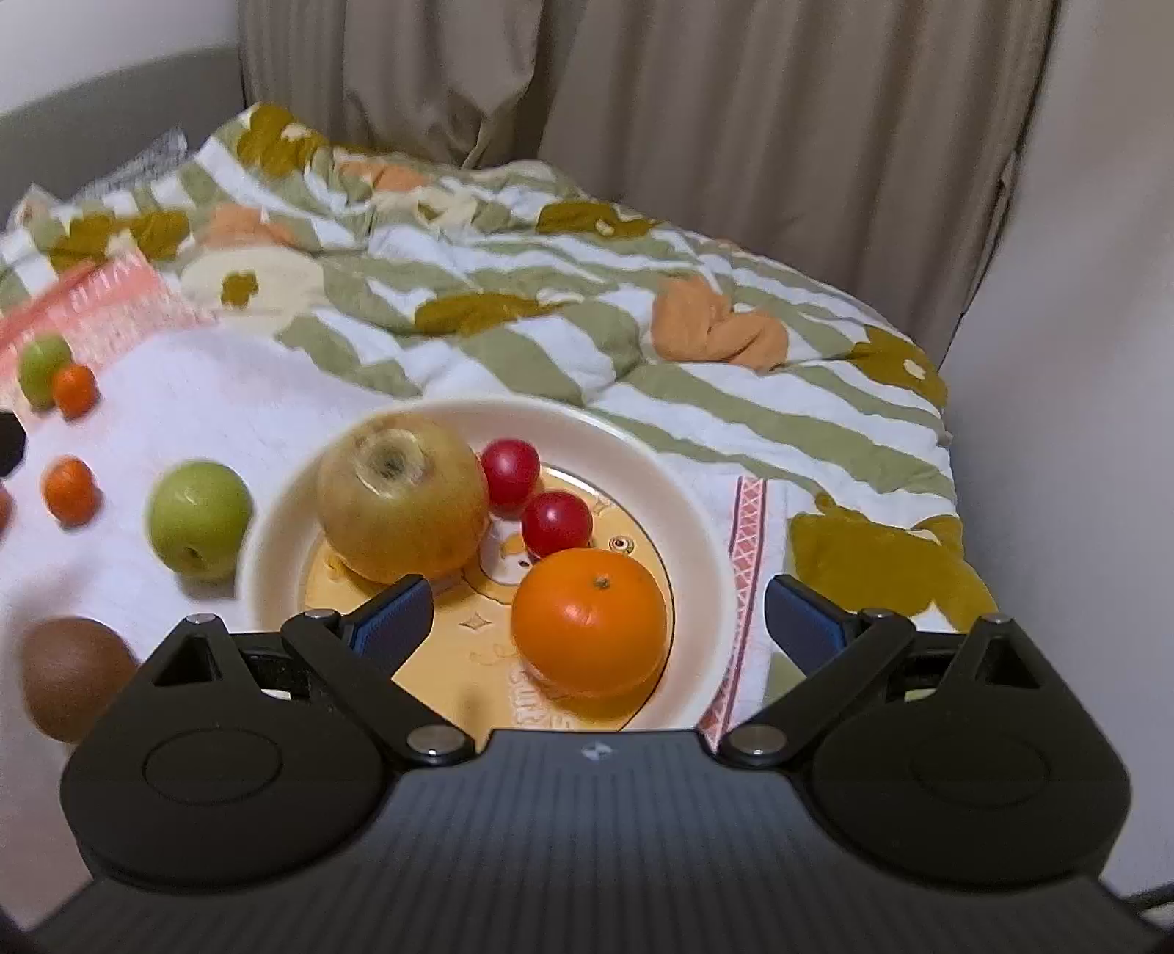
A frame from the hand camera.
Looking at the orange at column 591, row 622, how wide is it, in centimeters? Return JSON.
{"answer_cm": 5.8}
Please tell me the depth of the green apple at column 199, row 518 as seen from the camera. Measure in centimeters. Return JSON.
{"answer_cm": 18.0}
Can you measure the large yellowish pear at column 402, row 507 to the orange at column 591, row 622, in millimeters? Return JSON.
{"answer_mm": 79}
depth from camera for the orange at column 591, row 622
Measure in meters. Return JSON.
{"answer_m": 0.180}
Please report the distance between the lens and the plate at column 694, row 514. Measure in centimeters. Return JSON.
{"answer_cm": 24.3}
